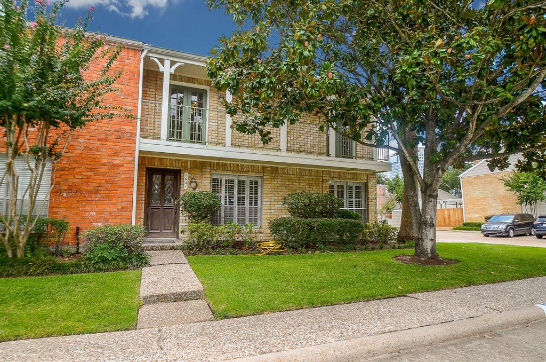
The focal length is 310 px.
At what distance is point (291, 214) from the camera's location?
10141mm

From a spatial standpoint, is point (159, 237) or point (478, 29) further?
point (159, 237)

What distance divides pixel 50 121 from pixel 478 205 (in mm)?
29453

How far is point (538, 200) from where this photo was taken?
21734mm

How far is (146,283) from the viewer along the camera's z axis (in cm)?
516

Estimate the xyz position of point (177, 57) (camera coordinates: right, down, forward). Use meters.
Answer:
(-2.75, -3.56, 9.06)

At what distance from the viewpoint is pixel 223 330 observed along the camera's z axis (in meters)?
3.54

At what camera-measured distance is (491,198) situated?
2503cm

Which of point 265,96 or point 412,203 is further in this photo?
point 412,203

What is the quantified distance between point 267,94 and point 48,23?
443 cm

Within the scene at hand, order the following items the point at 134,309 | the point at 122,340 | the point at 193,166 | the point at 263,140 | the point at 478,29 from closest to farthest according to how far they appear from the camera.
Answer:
the point at 122,340 → the point at 134,309 → the point at 478,29 → the point at 263,140 → the point at 193,166

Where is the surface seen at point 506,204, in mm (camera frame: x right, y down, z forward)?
(17949, 1785, 24094)

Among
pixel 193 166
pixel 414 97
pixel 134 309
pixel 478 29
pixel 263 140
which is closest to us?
pixel 134 309

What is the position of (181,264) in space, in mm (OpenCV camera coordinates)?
(-1953, 1772, 6648)

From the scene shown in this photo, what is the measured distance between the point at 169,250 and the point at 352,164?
6.64m

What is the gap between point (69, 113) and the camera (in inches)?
234

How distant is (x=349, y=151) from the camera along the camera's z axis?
12.1 metres

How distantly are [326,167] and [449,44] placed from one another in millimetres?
5571

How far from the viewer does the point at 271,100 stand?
8320 millimetres

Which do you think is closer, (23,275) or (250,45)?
(23,275)

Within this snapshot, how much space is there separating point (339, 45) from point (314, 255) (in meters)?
6.05

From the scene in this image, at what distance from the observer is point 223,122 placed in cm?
1041

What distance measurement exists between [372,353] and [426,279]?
3.42 m
